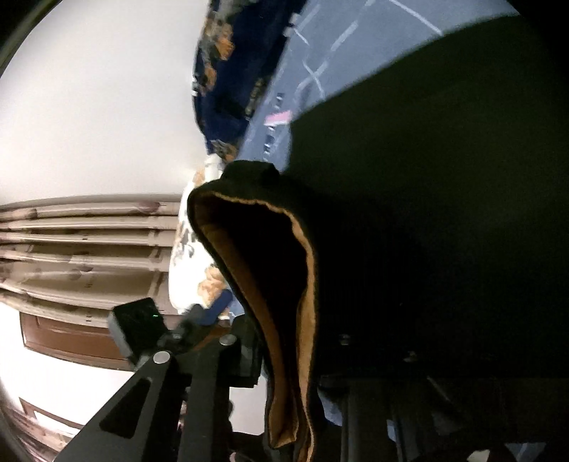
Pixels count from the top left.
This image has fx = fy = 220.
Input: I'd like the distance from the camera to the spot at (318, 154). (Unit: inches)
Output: approx. 6.0 inches
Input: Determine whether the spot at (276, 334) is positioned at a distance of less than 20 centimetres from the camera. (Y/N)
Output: Y
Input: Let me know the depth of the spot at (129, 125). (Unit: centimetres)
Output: approx. 54.6 centimetres
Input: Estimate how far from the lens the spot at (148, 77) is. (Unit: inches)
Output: approx. 15.4 inches
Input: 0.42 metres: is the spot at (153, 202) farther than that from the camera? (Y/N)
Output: Y
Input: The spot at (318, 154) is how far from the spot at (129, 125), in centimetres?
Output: approx. 76.7 centimetres
